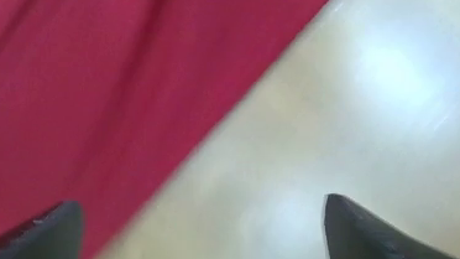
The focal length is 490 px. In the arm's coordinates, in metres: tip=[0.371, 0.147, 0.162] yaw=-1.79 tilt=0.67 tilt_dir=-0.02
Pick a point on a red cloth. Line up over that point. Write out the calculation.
Red cloth: pixel (47, 14)
Where the gripper would land: (247, 128)
Gap right in the picture ≈ -0.110 m
Gap up in the picture ≈ 0.065 m
Picture right, in the arm's axes = (cos(yaw), sin(yaw)) = (cos(-1.79), sin(-1.79)) = (-0.217, -0.976)
Picture up, in the arm's axes = (-sin(yaw), cos(yaw)) = (0.976, -0.217)
Move = gap right · picture right + gap up · picture up = -0.110 · (-0.217, -0.976) + 0.065 · (0.976, -0.217) = (0.087, 0.093) m
Goal = tip + move = (0.371, 0.147) + (0.087, 0.093) = (0.458, 0.240) m
Distance to move = √(0.087² + 0.093²) = 0.127 m
Lined up before moving (within 0.02 m)? 0.127 ≥ 0.02, so no
